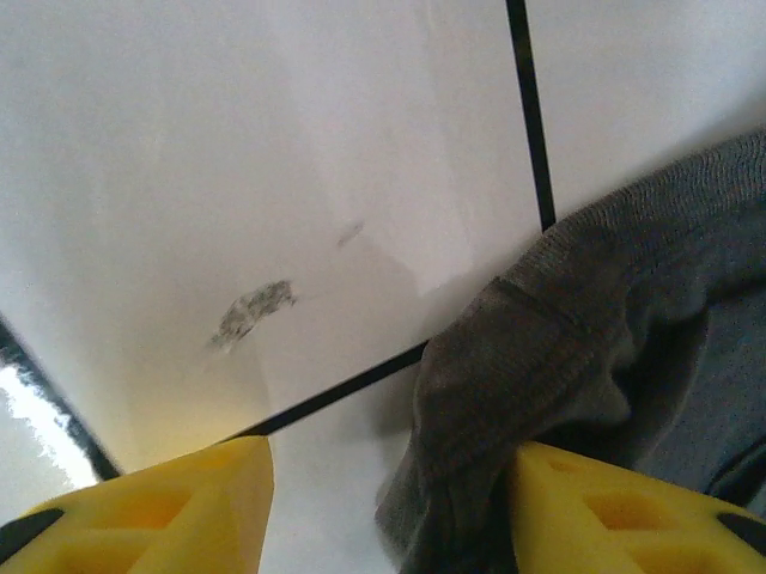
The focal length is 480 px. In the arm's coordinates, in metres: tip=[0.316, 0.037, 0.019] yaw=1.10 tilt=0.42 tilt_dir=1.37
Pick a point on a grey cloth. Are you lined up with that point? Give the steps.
Grey cloth: at (613, 347)
Where the gripper would land: (367, 429)
Error right in the image ≈ 0.049 m
Error up in the image ≈ 0.018 m
Image right, in the arm's axes = (cos(yaw), sin(yaw)) = (cos(1.10), sin(1.10)) = (0.454, 0.891)
Image up, in the arm's axes = (-sin(yaw), cos(yaw)) = (-0.891, 0.454)
Move = error right * image right + error up * image up = 0.049 * (0.454, 0.891) + 0.018 * (-0.891, 0.454) = (0.006, 0.052) m
Goal = tip + move = (0.316, 0.037) + (0.006, 0.052) = (0.322, 0.089) m
Distance to move = sqrt(0.006^2 + 0.052^2) = 0.052 m
Lined up (within 0.02 m)? 0.052 >= 0.02, so no
